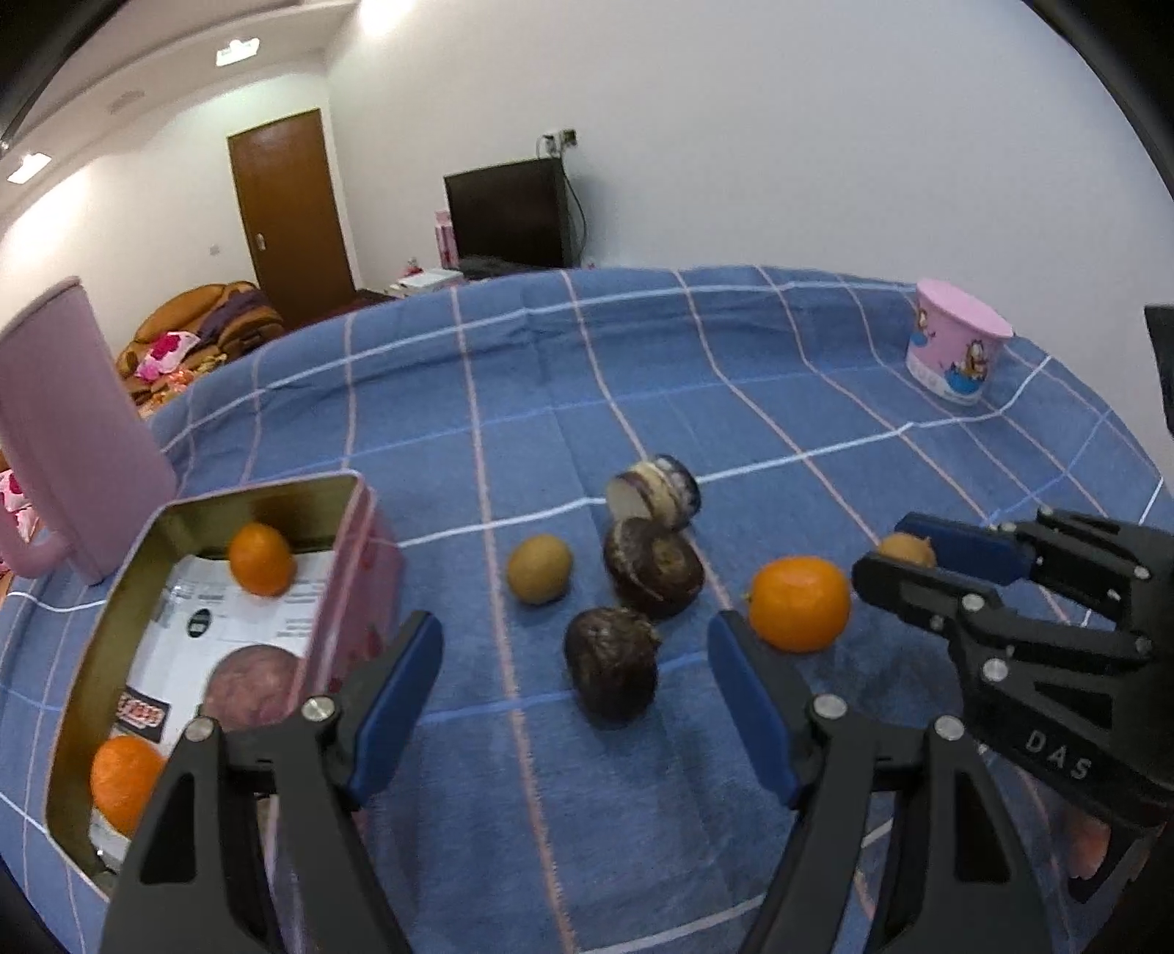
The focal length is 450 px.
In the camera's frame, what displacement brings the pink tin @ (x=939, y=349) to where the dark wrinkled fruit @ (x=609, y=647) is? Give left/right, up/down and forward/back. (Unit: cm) 30.0 cm left; 17.2 cm down; 14.4 cm back.
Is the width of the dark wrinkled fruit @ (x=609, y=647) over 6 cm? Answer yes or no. No.
